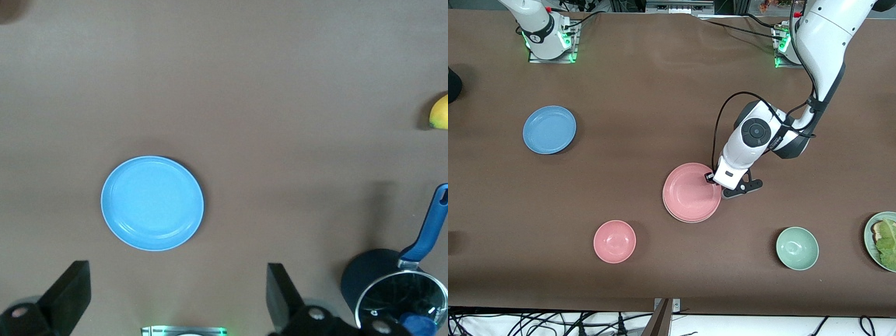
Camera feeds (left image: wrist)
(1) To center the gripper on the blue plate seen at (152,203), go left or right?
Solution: My answer: left.
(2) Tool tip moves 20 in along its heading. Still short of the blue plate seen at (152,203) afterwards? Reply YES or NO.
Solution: NO.
